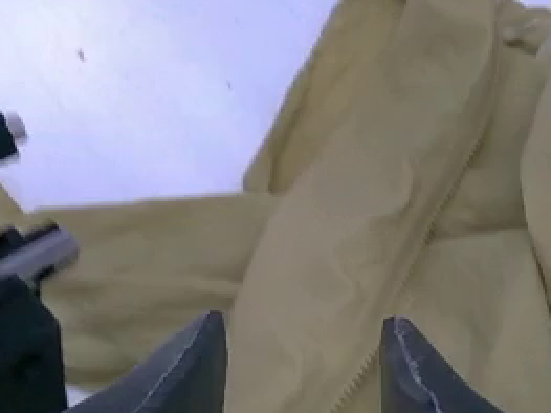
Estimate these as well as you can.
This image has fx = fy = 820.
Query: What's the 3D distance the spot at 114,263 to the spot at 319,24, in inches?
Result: Approximately 7.4 inches
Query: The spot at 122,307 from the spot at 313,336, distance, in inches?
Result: Approximately 4.5 inches
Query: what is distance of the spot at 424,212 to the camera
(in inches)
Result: Approximately 14.9 inches
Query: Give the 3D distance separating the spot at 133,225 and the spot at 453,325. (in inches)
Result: Approximately 7.8 inches
